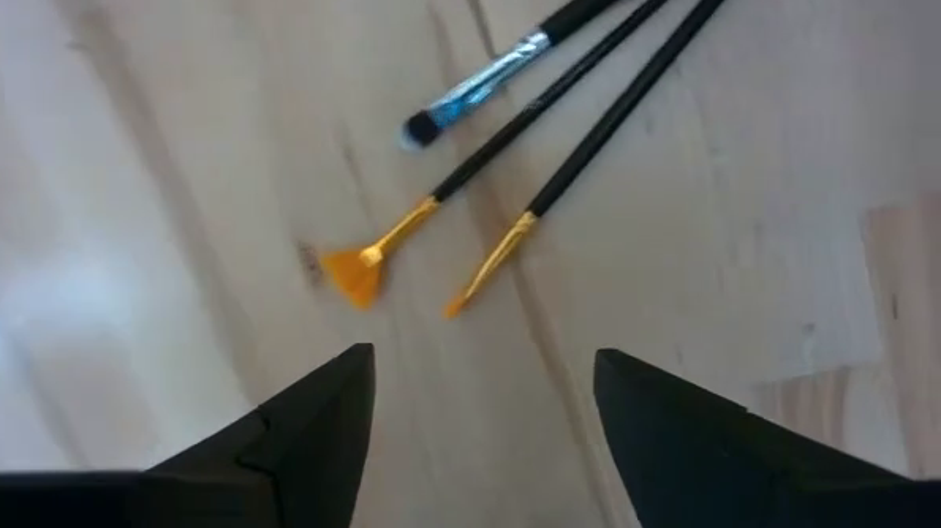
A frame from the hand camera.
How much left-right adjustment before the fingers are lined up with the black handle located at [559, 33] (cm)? Roughly 2.5 cm to the right.
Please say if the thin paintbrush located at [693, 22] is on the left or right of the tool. Right, as far as I can tell.
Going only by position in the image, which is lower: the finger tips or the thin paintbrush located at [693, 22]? In the image, the finger tips appear lower than the thin paintbrush located at [693, 22].
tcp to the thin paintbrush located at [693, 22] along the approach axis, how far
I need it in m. That'd be 0.065 m.
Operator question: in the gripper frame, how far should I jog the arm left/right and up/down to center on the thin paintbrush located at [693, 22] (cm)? Move 6.2 cm to the right and 7.4 cm up.
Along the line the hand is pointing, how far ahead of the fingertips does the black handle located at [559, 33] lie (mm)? Estimated 70 mm.
